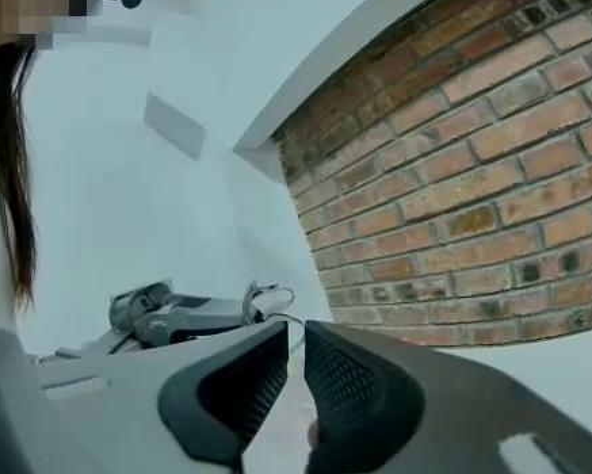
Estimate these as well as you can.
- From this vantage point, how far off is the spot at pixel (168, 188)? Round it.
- That's 48 cm.
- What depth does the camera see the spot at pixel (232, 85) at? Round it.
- The spot at pixel (232, 85) sits about 46 cm away.
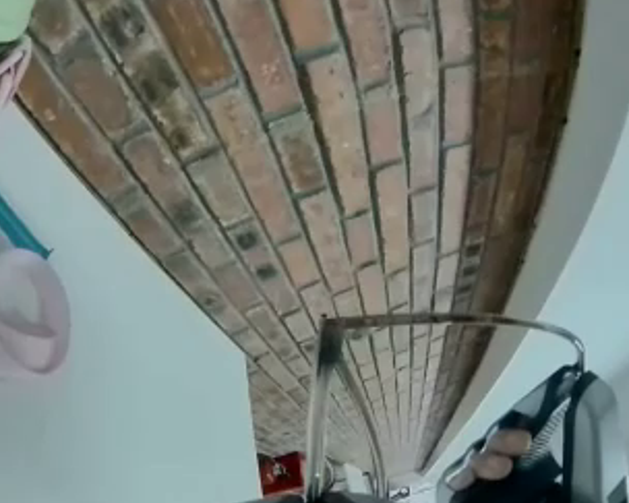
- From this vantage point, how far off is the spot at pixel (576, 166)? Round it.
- That's 44 cm.
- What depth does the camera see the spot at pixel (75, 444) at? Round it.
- The spot at pixel (75, 444) sits about 20 cm away.
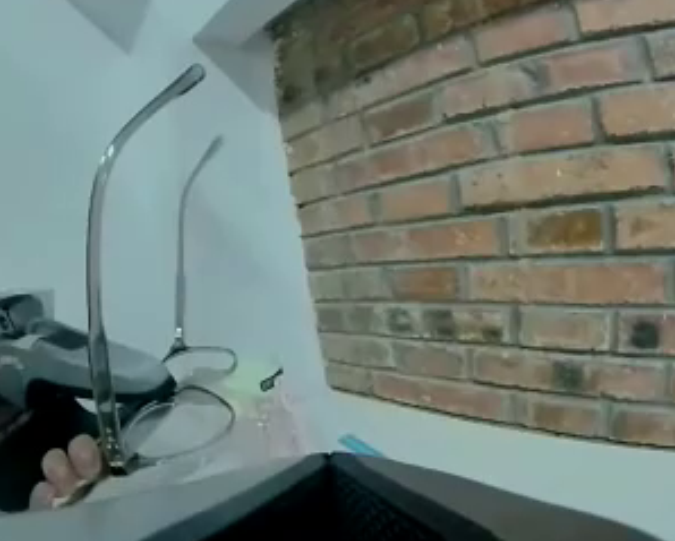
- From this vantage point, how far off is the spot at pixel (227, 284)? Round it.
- That's 54 cm.
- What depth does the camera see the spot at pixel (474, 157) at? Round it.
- The spot at pixel (474, 157) sits about 40 cm away.
